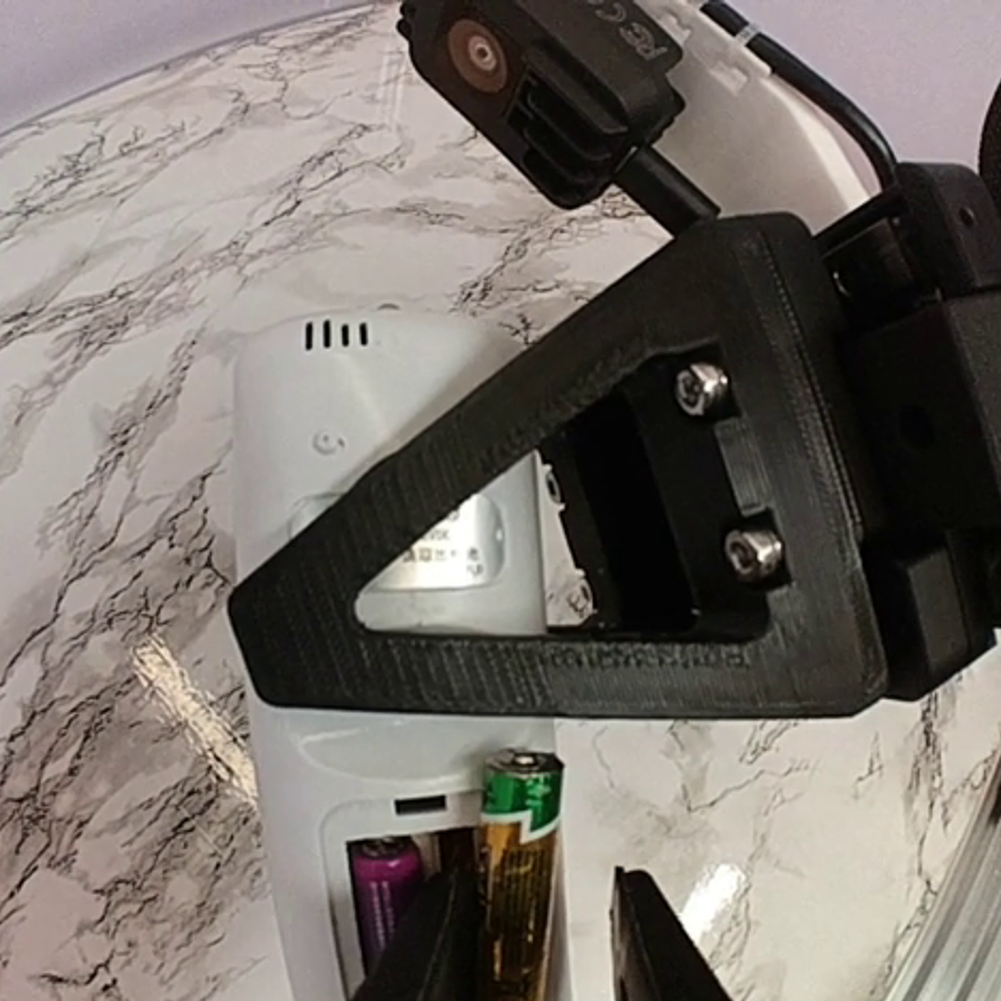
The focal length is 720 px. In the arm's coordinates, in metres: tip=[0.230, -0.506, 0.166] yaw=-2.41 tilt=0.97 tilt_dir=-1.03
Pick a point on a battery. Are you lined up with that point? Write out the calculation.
Battery: at (522, 792)
Where the gripper would land if it went straight down: (540, 903)
Error right in the picture ≈ -0.006 m
Error up in the picture ≈ 0.014 m
Picture right, in the arm's axes = (cos(yaw), sin(yaw)) = (cos(-2.41), sin(-2.41)) = (-0.744, -0.668)
Picture up, in the arm's axes = (-sin(yaw), cos(yaw)) = (0.668, -0.744)
Move = error right × picture right + error up × picture up = -0.006 × (-0.744, -0.668) + 0.014 × (0.668, -0.744) = (0.014, -0.006) m
Goal = tip + move = (0.230, -0.506) + (0.014, -0.006) = (0.244, -0.512) m
Distance to move = √(0.014² + (-0.006)²) = 0.015 m
Lined up (within 0.02 m)? 0.015 < 0.02, so yes
